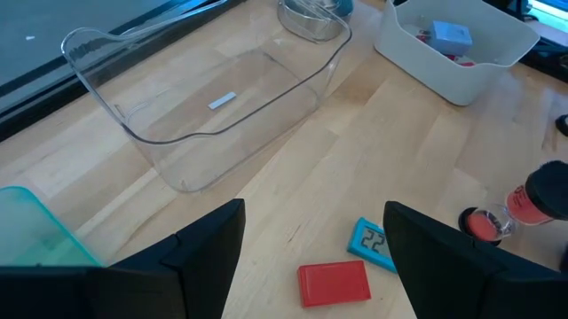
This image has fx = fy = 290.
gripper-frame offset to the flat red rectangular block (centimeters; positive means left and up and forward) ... -3, -14, 11
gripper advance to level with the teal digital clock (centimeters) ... 15
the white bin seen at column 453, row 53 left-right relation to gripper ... right
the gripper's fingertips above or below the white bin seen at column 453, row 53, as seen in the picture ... below
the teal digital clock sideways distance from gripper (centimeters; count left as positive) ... -8
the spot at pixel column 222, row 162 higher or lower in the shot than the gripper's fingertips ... higher
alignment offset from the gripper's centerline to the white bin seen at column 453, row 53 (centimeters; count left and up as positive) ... -24, 6
